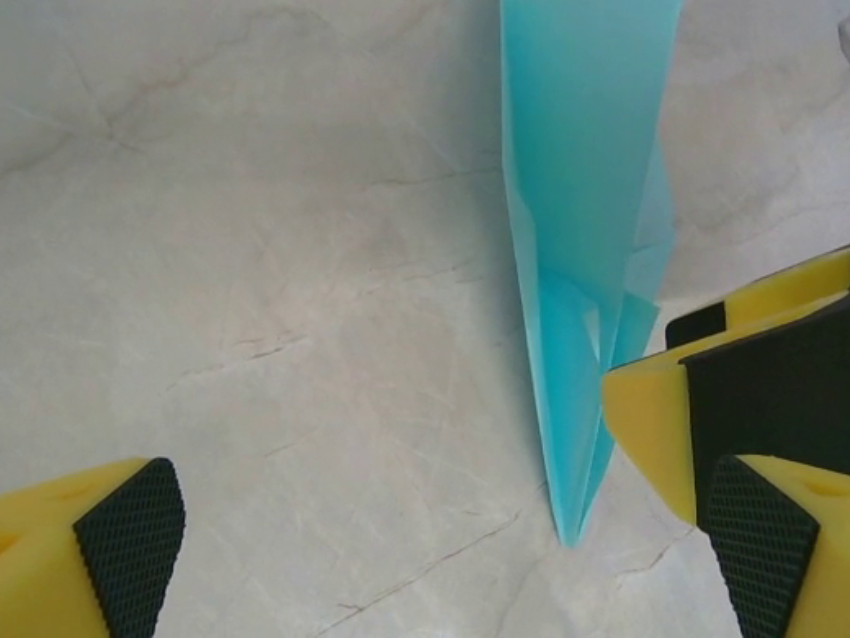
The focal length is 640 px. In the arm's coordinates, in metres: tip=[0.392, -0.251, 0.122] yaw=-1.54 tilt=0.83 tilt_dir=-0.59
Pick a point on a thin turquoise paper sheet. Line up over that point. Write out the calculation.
Thin turquoise paper sheet: at (587, 49)
Spot straight below the gripper: (247, 435)
Offset right in the picture: about 0.103 m
Offset up in the picture: about 0.127 m
Picture right, in the arm's axes = (cos(yaw), sin(yaw)) = (cos(-1.54), sin(-1.54)) = (0.031, -1.000)
Picture up, in the arm's axes = (-sin(yaw), cos(yaw)) = (1.000, 0.031)
Move = offset right * picture right + offset up * picture up = 0.103 * (0.031, -1.000) + 0.127 * (1.000, 0.031) = (0.130, -0.099) m
New position = tip + move = (0.392, -0.251) + (0.130, -0.099) = (0.522, -0.350) m
Length of the move = sqrt(0.130^2 + (-0.099)^2) = 0.163 m
Lined up before moving (within 0.02 m)? 0.163 >= 0.02, so no
